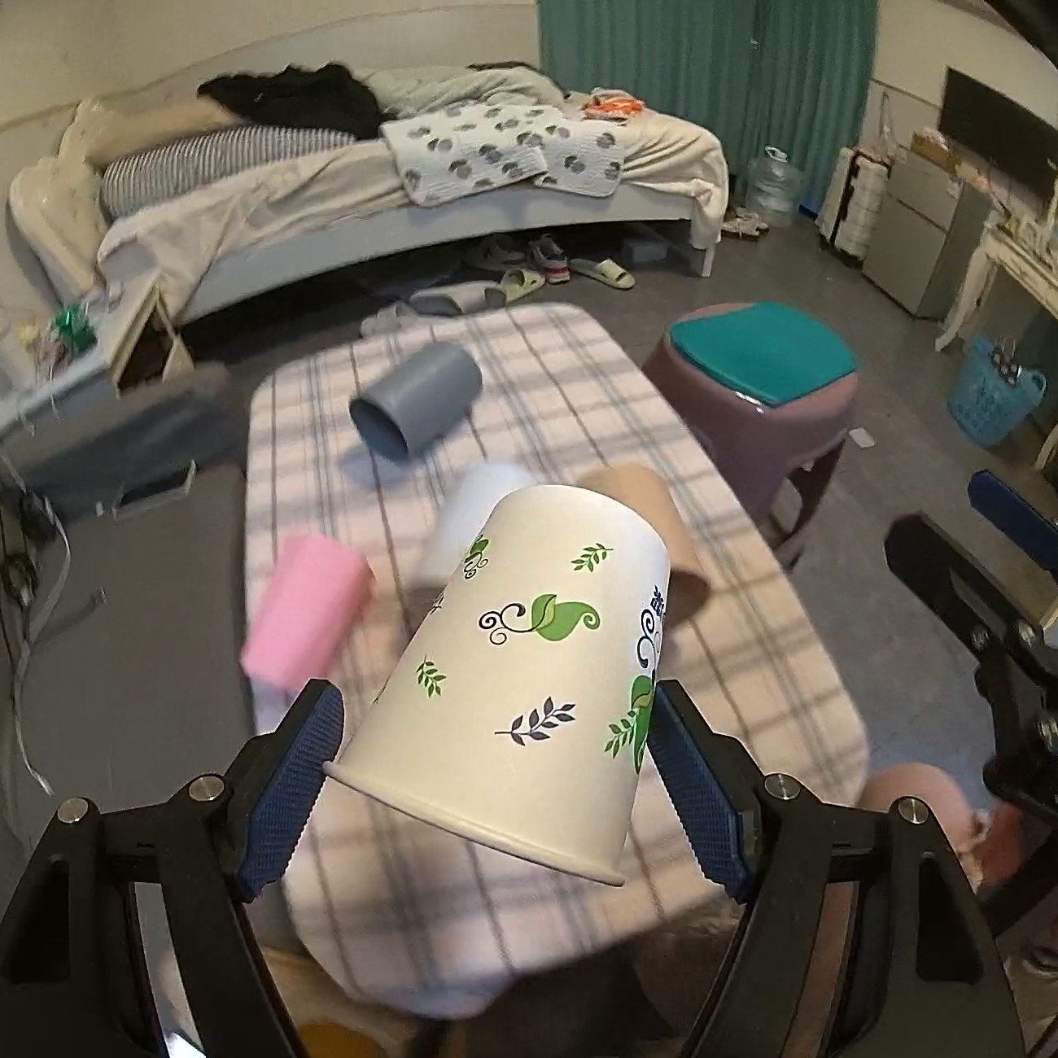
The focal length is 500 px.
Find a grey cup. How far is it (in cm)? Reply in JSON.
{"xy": [418, 402], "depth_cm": 37.4}
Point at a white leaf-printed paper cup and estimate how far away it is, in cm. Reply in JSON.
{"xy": [504, 732], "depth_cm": 8.6}
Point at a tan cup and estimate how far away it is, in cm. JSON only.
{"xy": [631, 483], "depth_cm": 29.6}
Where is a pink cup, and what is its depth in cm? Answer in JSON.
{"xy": [318, 589], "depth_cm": 29.0}
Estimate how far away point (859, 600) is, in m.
0.85
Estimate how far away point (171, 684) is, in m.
0.52
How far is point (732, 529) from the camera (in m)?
0.36
